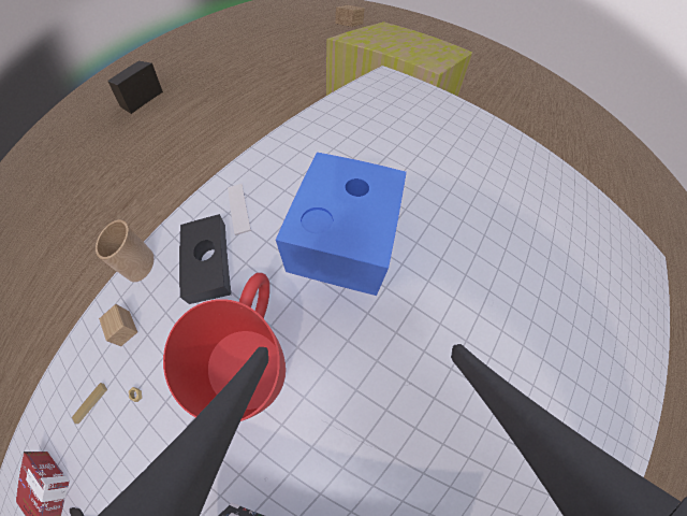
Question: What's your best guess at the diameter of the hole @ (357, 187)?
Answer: 2.2 cm

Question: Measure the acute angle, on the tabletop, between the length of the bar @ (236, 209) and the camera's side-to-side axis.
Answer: 70 degrees

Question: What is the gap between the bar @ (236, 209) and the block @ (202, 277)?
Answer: 0.9 cm

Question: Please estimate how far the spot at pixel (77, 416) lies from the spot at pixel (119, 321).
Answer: 13.3 cm

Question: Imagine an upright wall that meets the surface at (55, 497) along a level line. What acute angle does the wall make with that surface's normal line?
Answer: 90 degrees

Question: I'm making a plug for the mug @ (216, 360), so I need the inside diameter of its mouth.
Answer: 8.3 cm

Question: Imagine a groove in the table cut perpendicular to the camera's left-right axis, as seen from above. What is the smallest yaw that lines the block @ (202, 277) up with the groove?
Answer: 21 degrees

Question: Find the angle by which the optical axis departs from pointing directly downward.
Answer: 28 degrees

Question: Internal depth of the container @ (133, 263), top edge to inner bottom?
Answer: 5.4 cm

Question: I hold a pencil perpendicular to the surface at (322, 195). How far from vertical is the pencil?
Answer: 0 degrees

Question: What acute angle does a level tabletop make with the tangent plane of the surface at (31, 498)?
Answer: 0 degrees

